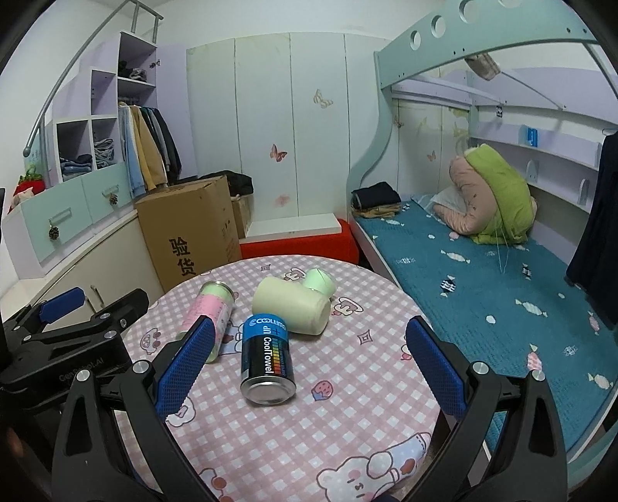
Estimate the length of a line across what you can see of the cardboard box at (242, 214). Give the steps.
True span ≈ 28.4 cm
Opposite edges: (242, 195), (242, 238)
Span in pixels = 238 − 195 = 43 px
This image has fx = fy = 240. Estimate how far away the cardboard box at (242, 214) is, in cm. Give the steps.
Distance from the camera = focal length × true span / span in pixels = 240 × 28.4 / 43 = 158.5 cm
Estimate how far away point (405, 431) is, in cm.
19.6
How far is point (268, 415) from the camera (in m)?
0.236
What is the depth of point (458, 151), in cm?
160.4
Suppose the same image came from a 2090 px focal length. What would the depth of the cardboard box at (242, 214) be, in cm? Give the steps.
Distance from the camera = focal length × true span / span in pixels = 2090 × 28.4 / 43 = 1380.4 cm
